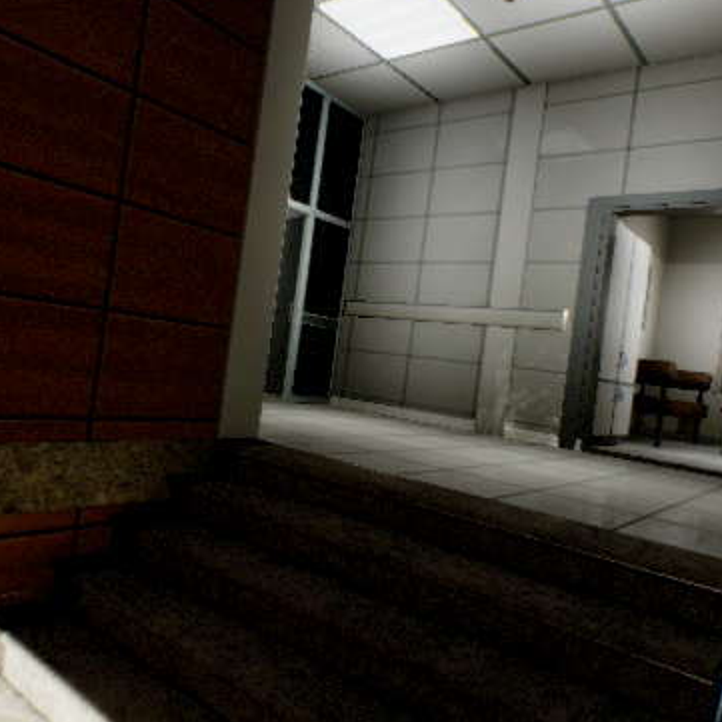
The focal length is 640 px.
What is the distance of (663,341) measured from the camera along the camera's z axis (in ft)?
32.4

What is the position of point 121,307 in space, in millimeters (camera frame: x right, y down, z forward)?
(-1122, -254, 2946)

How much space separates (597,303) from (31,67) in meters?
4.55

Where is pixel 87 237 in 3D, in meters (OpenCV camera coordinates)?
(-1.21, -0.55, 2.78)

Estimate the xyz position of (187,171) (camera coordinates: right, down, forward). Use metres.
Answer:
(-0.87, -0.95, 3.15)

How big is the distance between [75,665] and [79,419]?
1.03 metres

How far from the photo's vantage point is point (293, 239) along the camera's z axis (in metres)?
7.23

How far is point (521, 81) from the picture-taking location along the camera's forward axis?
5956 mm

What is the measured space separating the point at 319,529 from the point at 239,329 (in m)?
1.34

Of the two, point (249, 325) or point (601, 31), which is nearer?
point (249, 325)

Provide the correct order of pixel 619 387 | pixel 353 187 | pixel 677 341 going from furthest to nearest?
pixel 677 341 → pixel 353 187 → pixel 619 387

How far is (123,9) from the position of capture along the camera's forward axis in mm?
2805

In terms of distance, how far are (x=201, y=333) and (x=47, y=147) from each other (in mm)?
1129

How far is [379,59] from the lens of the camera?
5.85m

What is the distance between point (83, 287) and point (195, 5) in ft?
4.95

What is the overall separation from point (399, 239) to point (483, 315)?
1.36 metres

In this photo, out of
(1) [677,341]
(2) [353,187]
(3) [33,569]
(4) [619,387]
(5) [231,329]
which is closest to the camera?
(3) [33,569]

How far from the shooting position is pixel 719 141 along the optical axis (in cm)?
506

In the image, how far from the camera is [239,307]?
3.47 meters

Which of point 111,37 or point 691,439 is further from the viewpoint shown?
point 691,439

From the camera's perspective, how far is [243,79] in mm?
3369

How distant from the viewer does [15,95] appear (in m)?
2.49

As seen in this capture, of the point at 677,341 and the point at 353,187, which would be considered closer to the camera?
the point at 353,187
